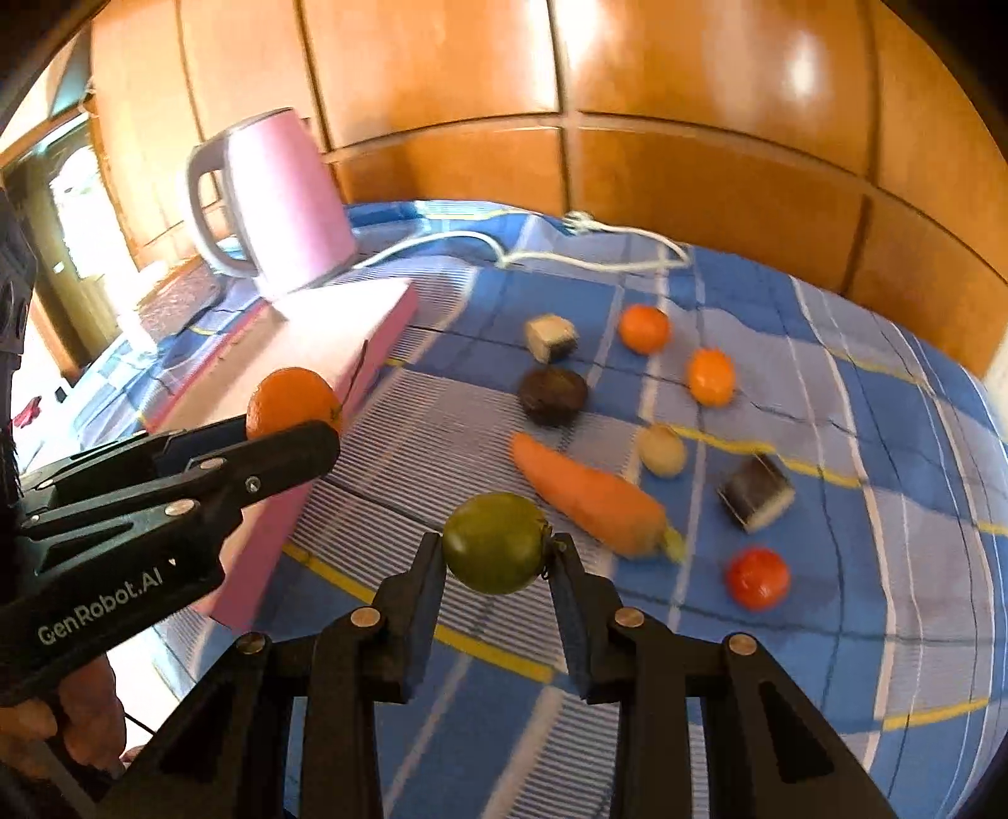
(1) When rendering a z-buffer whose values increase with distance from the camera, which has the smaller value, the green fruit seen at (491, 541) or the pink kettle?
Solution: the green fruit
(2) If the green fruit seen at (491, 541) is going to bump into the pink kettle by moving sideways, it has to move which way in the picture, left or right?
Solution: left
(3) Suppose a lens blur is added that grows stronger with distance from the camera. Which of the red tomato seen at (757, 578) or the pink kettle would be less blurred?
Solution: the red tomato
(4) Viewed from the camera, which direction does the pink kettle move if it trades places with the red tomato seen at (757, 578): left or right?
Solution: right
